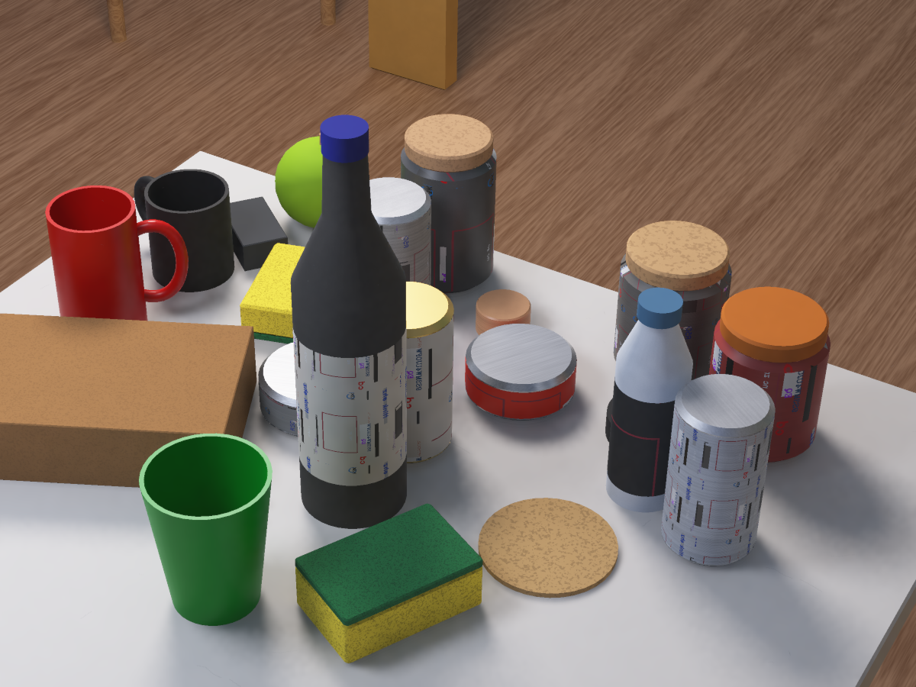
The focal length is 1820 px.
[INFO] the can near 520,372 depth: 4.5 feet
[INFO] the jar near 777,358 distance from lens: 4.2 feet
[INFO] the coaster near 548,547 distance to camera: 4.1 feet
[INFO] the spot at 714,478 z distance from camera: 3.9 feet
